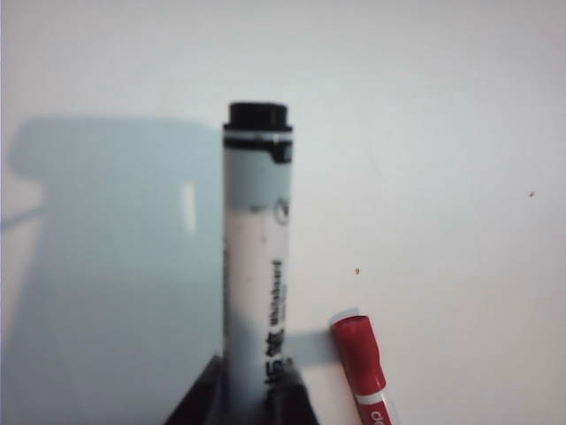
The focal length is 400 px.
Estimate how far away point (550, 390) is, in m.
0.22
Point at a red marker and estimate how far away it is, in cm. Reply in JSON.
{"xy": [352, 332], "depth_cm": 17.7}
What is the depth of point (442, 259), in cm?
20.9
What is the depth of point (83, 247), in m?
0.16
